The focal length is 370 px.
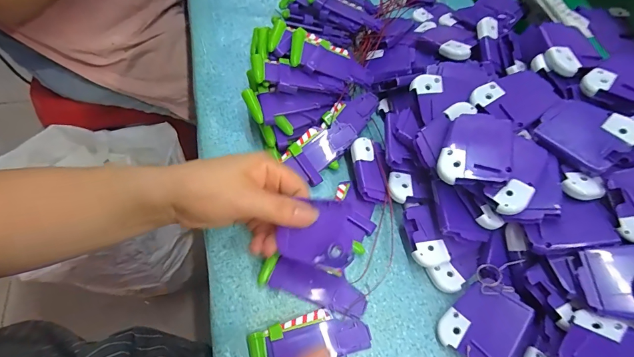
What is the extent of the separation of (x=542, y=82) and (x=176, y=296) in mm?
932

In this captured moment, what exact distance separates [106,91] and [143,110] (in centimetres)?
6.9

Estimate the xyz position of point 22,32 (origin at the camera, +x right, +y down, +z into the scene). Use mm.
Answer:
(-462, -229, 579)

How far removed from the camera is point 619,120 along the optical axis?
28.0cm

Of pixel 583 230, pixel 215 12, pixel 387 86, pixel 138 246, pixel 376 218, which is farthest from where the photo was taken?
pixel 138 246

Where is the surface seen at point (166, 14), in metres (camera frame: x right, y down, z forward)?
(-0.273, -0.296, 0.669)

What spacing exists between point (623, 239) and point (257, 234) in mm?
268

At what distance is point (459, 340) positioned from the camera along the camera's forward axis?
11.02 inches

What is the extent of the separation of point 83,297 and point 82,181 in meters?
0.802

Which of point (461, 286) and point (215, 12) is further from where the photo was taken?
point (215, 12)

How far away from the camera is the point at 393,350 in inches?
11.32

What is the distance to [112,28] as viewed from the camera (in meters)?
0.612

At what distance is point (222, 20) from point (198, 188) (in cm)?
28.4

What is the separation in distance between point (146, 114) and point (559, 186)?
0.711m

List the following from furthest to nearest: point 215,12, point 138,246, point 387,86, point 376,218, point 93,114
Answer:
point 93,114 > point 138,246 > point 215,12 > point 387,86 > point 376,218

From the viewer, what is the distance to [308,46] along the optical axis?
368mm

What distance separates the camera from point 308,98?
0.366m

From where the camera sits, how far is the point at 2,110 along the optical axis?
133.7cm

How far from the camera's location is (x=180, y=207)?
26.9 centimetres

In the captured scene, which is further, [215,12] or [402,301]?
[215,12]

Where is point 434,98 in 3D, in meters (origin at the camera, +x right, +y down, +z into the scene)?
(0.104, -0.070, 0.325)

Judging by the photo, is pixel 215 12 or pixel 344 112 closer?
pixel 344 112

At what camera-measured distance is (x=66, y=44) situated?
23.49 inches
